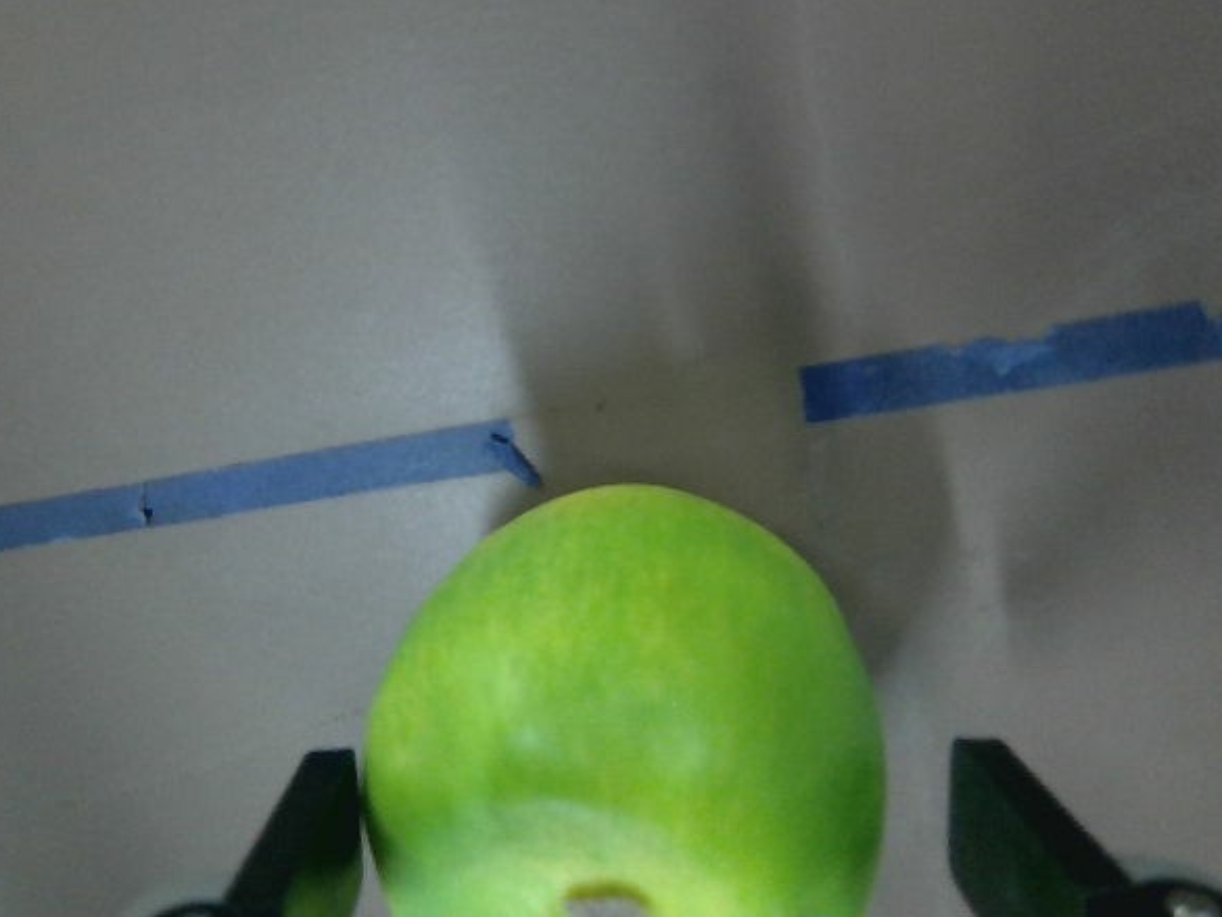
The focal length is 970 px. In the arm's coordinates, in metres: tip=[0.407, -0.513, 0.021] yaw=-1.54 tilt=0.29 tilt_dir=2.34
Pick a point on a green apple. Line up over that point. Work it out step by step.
Green apple: pixel (625, 702)
Where the gripper would land: (668, 678)
Error right in the image ≈ 0.002 m
Error up in the image ≈ 0.035 m, after correcting for the viewing angle (in raw pixels, the point is below the landing spot)
Image right, in the arm's axes = (cos(yaw), sin(yaw)) = (cos(-1.54), sin(-1.54)) = (0.031, -1.000)
Image up, in the arm's axes = (-sin(yaw), cos(yaw)) = (1.000, 0.031)
Move = error right · image right + error up · image up = 0.002 · (0.031, -1.000) + 0.035 · (1.000, 0.031) = (0.035, -0.001) m
Target = tip + move = (0.407, -0.513) + (0.035, -0.001) = (0.442, -0.514) m
Distance to move = √(0.035² + (-0.001)²) = 0.035 m
Lined up to begin with (within 0.02 m)? 0.035 ≥ 0.02, so no
